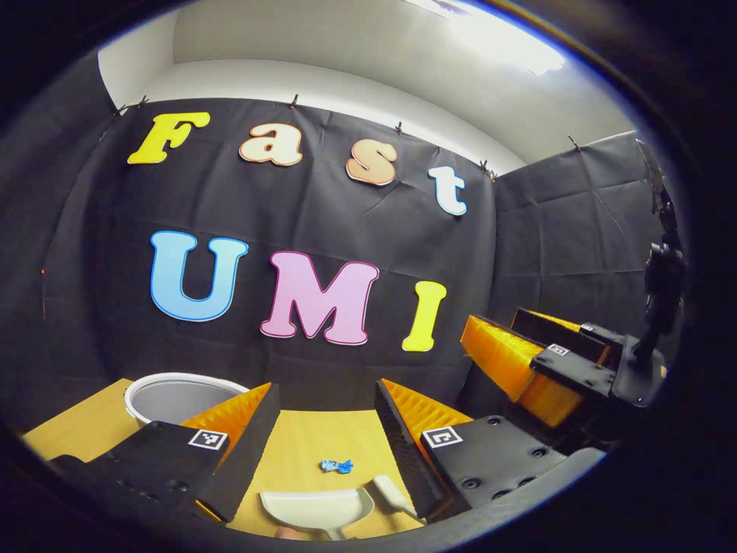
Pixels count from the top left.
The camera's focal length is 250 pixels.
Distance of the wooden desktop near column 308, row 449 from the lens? ~0.484m
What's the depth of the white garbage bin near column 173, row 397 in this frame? ~0.276m
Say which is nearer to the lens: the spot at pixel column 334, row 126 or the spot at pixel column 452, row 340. The spot at pixel column 334, row 126
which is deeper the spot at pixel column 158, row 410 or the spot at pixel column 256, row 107 The spot at pixel column 256, row 107
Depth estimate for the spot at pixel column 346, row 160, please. ~0.850m
